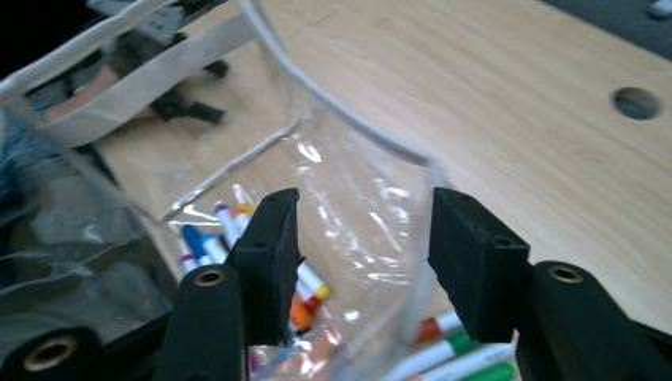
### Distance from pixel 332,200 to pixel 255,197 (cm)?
about 8.6cm

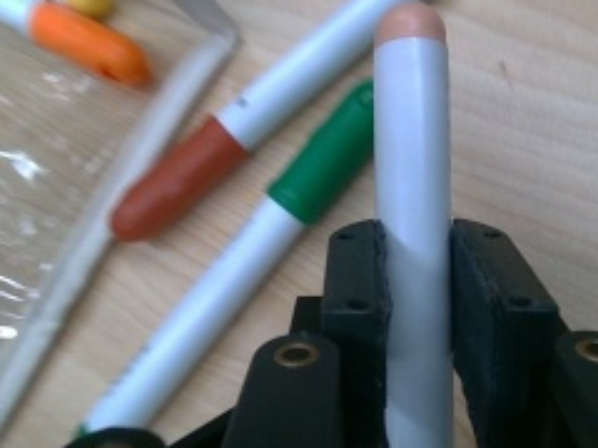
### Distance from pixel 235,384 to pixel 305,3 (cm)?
about 12.5cm

